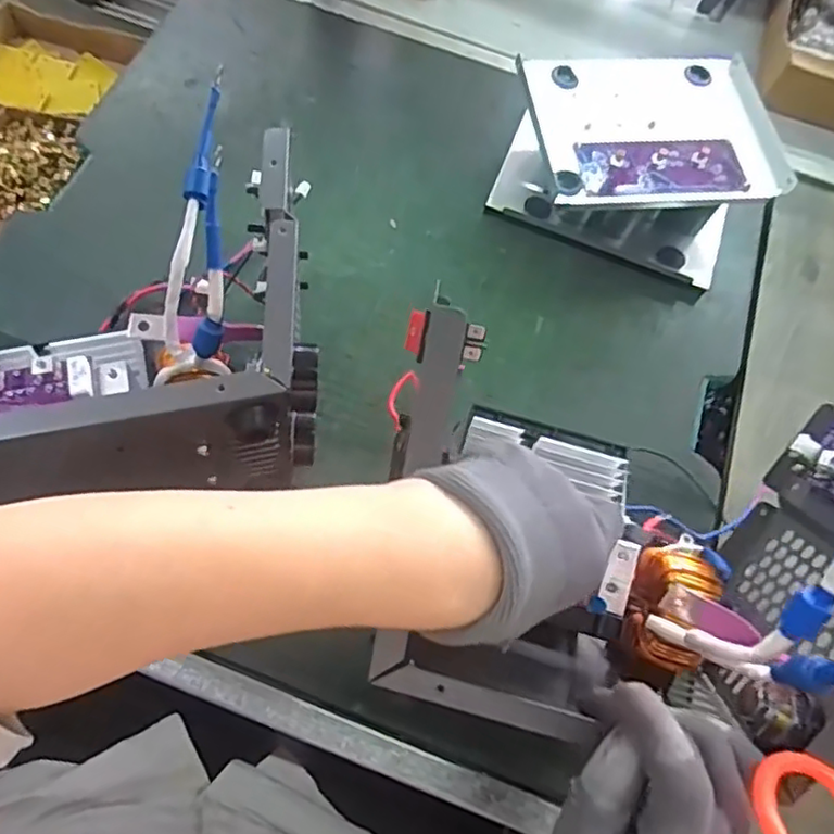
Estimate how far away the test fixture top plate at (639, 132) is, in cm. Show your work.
Edge pixels: (535, 132), (776, 132)
Actual size ≈ 19.6 cm
Apparent size = 776 - 535 = 241 px
Focal length ≈ 680 px
Depth = focal length · actual size / apparent size = 680 · 19.6 / 241 = 55.3 cm
